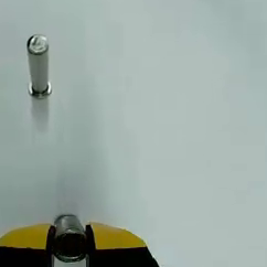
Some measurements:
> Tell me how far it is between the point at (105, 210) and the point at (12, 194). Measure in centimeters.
6.2
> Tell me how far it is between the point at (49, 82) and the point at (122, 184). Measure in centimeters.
9.1
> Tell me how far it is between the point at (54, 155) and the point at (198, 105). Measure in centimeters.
12.9
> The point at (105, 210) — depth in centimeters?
15.1
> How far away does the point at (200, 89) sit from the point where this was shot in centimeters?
20.9
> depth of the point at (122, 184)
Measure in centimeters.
16.0
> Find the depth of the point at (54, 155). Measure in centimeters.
14.8
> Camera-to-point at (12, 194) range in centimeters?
13.2
